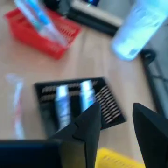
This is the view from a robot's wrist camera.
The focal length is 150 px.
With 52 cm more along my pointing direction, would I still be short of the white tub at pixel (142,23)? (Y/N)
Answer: N
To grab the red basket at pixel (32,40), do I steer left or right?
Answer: left
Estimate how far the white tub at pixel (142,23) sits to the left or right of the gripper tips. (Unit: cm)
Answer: 10.1 cm right
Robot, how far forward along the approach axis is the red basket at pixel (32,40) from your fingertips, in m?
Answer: 0.276 m
